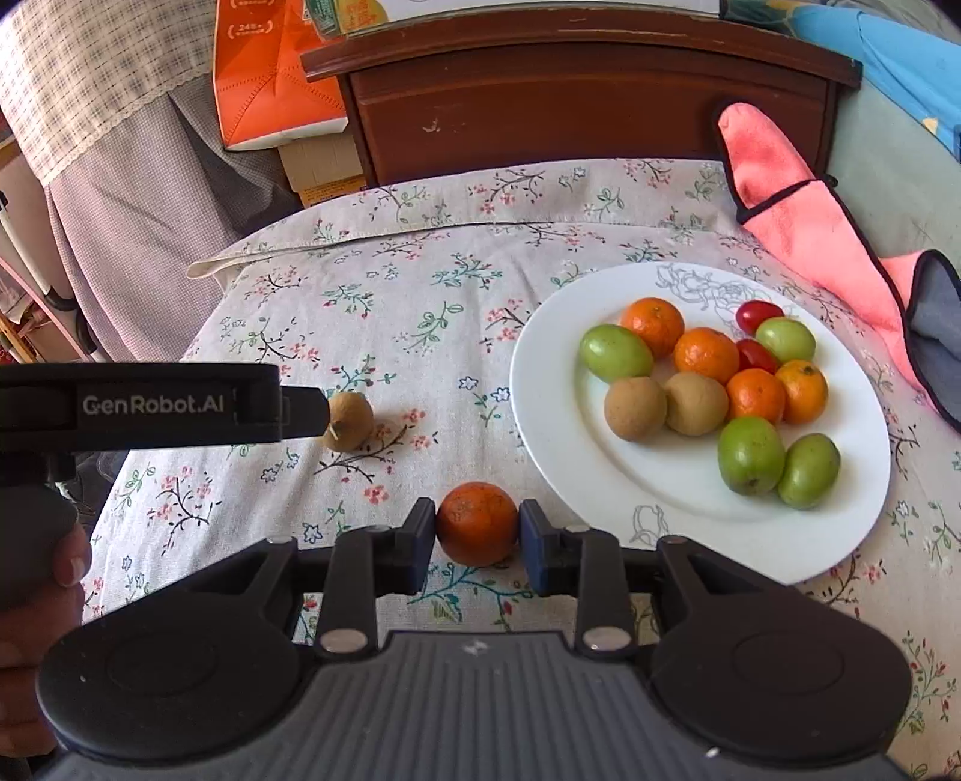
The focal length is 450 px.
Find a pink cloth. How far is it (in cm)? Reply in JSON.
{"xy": [799, 223], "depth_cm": 27.6}
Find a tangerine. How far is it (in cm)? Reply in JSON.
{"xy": [476, 524], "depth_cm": 13.1}
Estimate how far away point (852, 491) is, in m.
0.15
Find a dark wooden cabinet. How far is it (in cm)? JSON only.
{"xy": [571, 97], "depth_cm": 30.4}
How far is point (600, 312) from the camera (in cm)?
24.6
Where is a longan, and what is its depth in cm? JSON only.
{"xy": [349, 421], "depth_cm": 20.7}
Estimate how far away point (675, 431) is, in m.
0.19
